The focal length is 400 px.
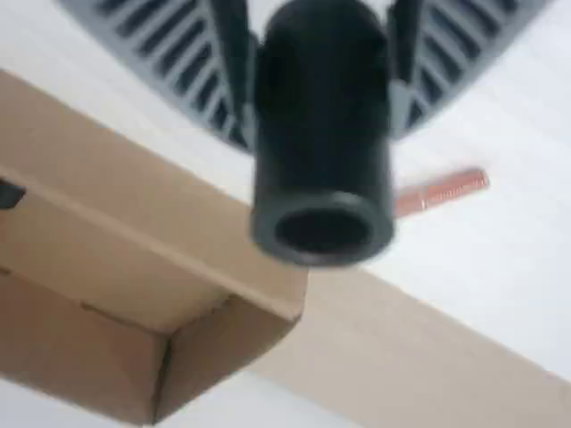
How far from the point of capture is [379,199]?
0.126 meters

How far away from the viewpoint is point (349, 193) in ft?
0.400

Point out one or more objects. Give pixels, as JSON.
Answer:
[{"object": "box", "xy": [133, 302]}]

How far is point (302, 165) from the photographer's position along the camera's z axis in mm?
126
